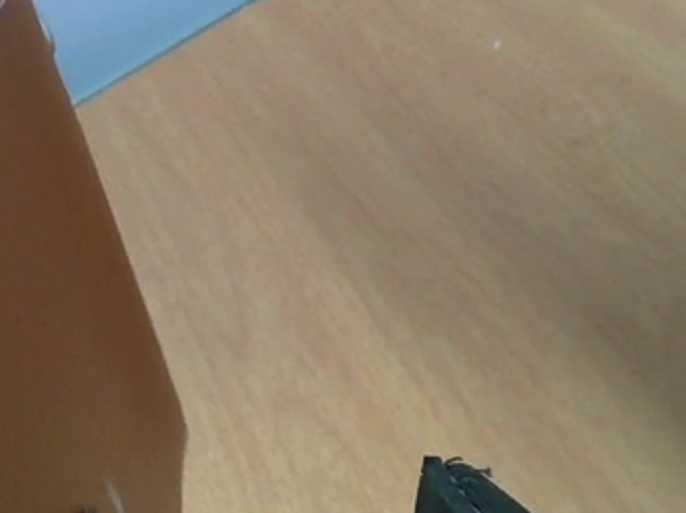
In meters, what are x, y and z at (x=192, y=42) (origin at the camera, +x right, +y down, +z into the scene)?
(-0.128, -0.183, 0.687)

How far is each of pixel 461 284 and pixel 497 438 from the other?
3.65 inches

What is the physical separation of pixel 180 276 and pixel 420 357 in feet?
0.56

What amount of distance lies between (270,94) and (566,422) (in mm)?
327

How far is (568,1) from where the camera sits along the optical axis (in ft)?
1.93

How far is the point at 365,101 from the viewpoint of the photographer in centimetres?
58.4

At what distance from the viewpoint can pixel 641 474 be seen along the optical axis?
0.39 meters

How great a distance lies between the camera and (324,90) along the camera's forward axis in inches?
23.71

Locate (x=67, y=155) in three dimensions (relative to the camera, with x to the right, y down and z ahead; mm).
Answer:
(-39, -14, 112)

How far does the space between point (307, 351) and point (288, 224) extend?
0.323 ft

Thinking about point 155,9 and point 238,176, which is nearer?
point 238,176

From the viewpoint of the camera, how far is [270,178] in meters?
0.56

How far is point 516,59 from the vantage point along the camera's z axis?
570 mm

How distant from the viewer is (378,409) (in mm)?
442

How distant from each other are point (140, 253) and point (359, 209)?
6.06 inches

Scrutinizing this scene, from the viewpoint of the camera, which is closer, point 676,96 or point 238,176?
point 676,96

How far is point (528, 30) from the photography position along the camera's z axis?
582 mm

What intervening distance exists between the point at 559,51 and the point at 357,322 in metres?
0.23

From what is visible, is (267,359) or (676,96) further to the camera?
(676,96)

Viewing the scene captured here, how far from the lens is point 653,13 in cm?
56.0

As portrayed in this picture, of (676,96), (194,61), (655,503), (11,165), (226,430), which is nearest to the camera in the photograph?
(11,165)

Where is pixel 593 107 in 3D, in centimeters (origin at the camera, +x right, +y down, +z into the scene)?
(15.0, -9.2, 52.6)

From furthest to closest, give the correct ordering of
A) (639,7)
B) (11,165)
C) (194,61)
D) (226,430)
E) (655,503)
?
(194,61) > (639,7) > (226,430) > (655,503) > (11,165)
